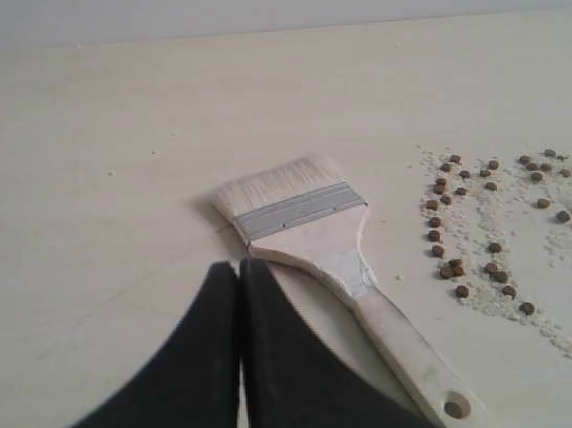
How far are the fingers' ends from the paint brush at (329, 237) (centimetres)?
24.1 cm
